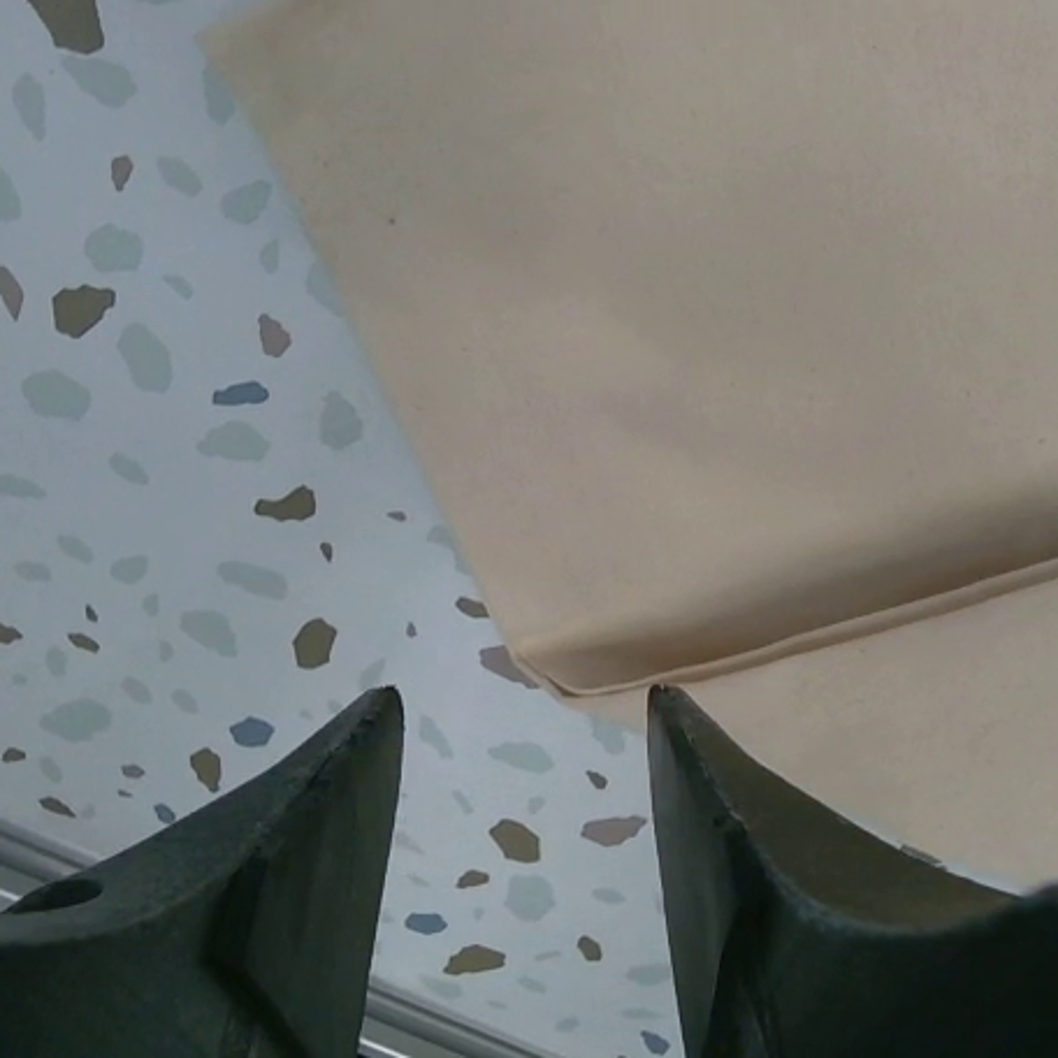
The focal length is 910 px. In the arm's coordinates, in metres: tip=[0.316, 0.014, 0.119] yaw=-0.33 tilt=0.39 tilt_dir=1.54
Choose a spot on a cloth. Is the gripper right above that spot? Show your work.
Cloth: at (810, 332)
Going straight down, the gripper lands at: (587, 466)
Offset right in the image ≈ 0.053 m
Offset up in the image ≈ 0.038 m
Image right, in the arm's axes = (cos(yaw), sin(yaw)) = (cos(-0.33), sin(-0.33)) = (0.946, -0.324)
Image up, in the arm's axes = (-sin(yaw), cos(yaw)) = (0.324, 0.946)
Move = offset right * image right + offset up * image up = 0.053 * (0.946, -0.324) + 0.038 * (0.324, 0.946) = (0.062, 0.019) m
New position = tip + move = (0.316, 0.014) + (0.062, 0.019) = (0.378, 0.033) m
Length of the move = sqrt(0.062^2 + 0.019^2) = 0.065 m
Lined up (within 0.02 m)? 0.065 >= 0.02, so no
